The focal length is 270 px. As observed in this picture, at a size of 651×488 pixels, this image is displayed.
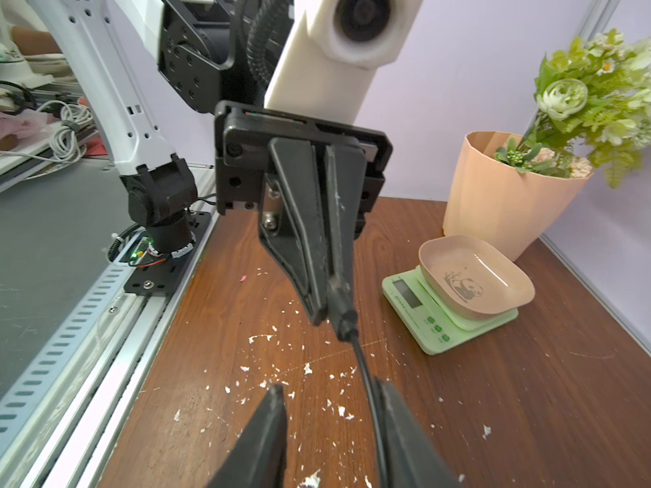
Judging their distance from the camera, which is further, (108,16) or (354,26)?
(108,16)

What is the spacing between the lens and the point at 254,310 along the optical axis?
0.404 metres

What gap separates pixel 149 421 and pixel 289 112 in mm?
328

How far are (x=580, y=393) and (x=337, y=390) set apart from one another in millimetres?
319

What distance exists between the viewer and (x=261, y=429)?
7.8 cm

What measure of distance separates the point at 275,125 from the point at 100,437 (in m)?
0.355

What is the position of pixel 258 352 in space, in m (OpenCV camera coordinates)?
(-0.088, 0.133, 0.357)

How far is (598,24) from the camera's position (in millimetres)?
531

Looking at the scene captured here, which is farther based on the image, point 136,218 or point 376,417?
point 136,218

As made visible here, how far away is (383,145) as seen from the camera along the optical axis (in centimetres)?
17.1

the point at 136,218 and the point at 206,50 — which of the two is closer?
the point at 206,50

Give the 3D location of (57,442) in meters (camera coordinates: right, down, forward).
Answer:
(-0.270, 0.186, 0.270)

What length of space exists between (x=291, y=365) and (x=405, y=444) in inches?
12.12

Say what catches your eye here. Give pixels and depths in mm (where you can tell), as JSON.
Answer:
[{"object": "electronic scale", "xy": [438, 312], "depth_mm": 405}, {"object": "thin black cable", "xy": [363, 368]}, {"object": "black cable plug", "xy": [342, 316]}]

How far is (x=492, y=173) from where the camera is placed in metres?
0.432

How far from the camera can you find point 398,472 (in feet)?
0.196

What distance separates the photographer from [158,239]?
0.431 metres

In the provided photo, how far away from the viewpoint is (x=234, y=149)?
0.459 ft
